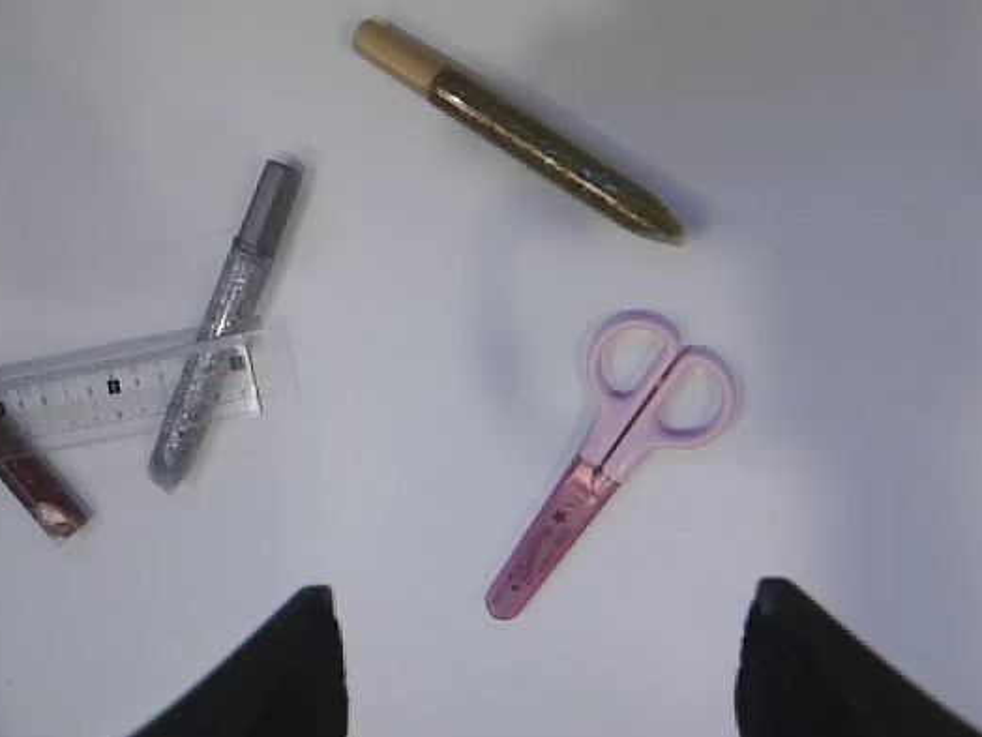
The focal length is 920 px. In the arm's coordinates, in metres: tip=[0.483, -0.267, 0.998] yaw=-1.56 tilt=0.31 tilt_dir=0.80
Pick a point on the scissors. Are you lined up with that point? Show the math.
Scissors: pixel (630, 426)
Spot straight below the gripper: (654, 367)
Error right in the image ~ -0.008 m
Error up in the image ~ -0.021 m
Image right, in the arm's axes = (cos(yaw), sin(yaw)) = (cos(-1.56), sin(-1.56)) = (0.011, -1.000)
Image up, in the arm's axes = (-sin(yaw), cos(yaw)) = (1.000, 0.011)
Move = error right * image right + error up * image up = -0.008 * (0.011, -1.000) + (-0.021) * (1.000, 0.011) = (-0.021, 0.008) m
Goal = tip + move = (0.483, -0.267) + (-0.021, 0.008) = (0.462, -0.259) m
Distance to move = sqrt((-0.021)**2 + 0.008**2) = 0.022 m
Lined up (within 0.02 m)? 0.022 >= 0.02, so no
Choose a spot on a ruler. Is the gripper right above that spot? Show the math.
Ruler: pixel (102, 392)
Spot straight below the gripper: (654, 367)
Error right in the image ~ -0.204 m
Error up in the image ~ -0.014 m
Image right, in the arm's axes = (cos(yaw), sin(yaw)) = (cos(-1.56), sin(-1.56)) = (0.011, -1.000)
Image up, in the arm's axes = (-sin(yaw), cos(yaw)) = (1.000, 0.011)
Move = error right * image right + error up * image up = -0.204 * (0.011, -1.000) + (-0.014) * (1.000, 0.011) = (-0.016, 0.204) m
Goal = tip + move = (0.483, -0.267) + (-0.016, 0.204) = (0.467, -0.063) m
Distance to move = sqrt((-0.016)**2 + 0.204**2) = 0.205 m
Lined up (within 0.02 m)? 0.205 >= 0.02, so no
